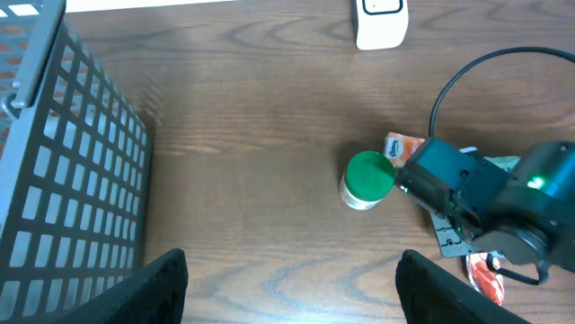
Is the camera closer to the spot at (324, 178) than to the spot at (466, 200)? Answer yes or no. no
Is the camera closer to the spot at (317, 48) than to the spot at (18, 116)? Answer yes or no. no
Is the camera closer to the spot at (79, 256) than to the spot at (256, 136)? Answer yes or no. yes
